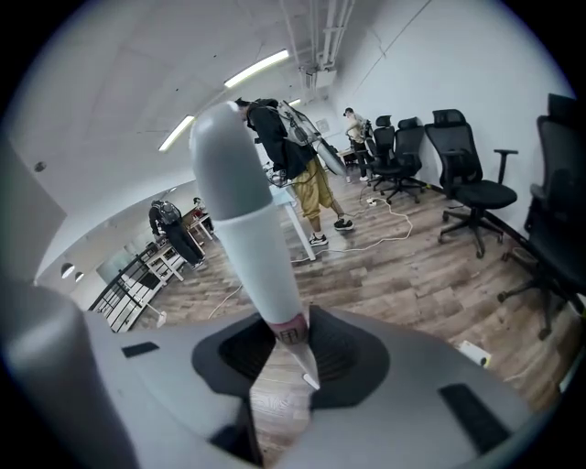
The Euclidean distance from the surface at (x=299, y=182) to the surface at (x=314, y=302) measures 40 inches.
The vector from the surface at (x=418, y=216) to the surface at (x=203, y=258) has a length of 153 inches.
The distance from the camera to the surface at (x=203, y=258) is 112 inches.
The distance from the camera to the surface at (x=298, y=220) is 46 inches.
